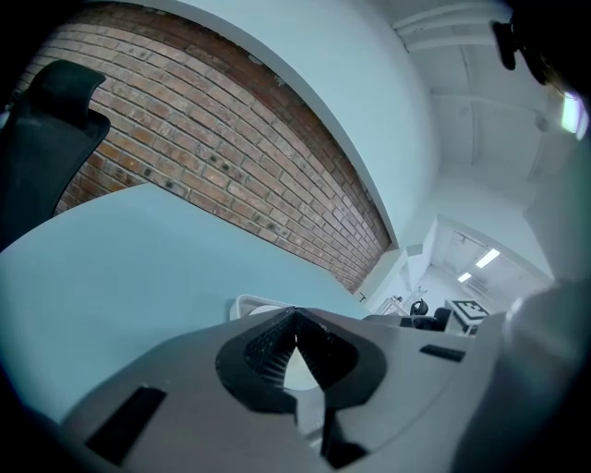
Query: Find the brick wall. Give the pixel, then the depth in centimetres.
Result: (223, 158), 52.3 centimetres
